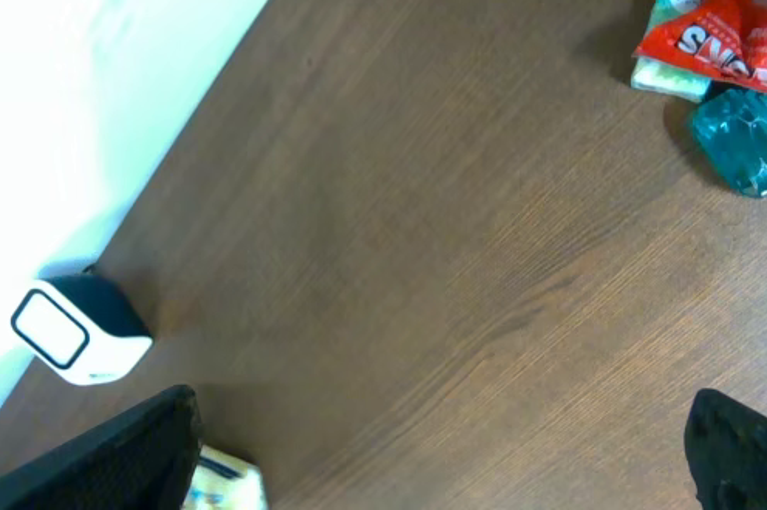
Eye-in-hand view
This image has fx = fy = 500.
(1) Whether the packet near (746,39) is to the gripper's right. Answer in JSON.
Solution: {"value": true}
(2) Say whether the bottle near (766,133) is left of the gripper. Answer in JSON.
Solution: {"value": false}
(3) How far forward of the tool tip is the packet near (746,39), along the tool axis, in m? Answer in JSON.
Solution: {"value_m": 0.269}
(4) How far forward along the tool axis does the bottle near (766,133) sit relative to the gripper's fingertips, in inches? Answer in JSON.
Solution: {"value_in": 10.1}
